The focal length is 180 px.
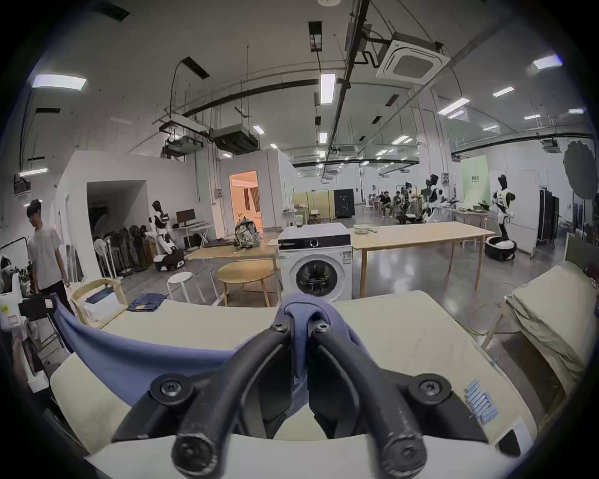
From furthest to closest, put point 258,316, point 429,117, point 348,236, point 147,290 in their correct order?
point 429,117
point 147,290
point 348,236
point 258,316

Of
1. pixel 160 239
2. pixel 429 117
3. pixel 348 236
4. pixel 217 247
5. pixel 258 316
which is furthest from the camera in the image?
pixel 429 117

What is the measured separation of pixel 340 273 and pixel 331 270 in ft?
0.263

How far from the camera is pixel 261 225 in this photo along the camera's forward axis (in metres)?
6.625

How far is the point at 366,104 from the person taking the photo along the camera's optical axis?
5.639m

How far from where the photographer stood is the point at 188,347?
0.619 meters

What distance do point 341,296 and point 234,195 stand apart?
6.062 meters

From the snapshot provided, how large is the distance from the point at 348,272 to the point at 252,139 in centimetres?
569.0

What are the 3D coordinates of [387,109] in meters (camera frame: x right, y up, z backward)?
(3.882, 5.780, -5.859)

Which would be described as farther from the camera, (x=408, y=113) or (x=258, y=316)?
(x=408, y=113)

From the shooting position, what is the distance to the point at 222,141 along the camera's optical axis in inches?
181.31

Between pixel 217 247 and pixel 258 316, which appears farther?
pixel 217 247

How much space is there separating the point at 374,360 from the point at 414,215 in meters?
6.406

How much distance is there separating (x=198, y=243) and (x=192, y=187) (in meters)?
2.143

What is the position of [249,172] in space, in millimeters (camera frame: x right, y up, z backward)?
(-1848, 2486, -6078)

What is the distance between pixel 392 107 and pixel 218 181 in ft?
26.088

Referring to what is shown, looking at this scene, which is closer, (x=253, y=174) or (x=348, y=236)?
(x=348, y=236)

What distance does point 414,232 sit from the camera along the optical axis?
5.198 ft

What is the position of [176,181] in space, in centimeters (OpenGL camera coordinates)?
(-408.1, 193.6, -476.2)

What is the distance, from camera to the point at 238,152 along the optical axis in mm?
5760

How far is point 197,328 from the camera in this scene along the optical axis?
2.488 feet

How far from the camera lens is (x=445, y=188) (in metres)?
4.491

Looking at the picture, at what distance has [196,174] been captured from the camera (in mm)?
5406
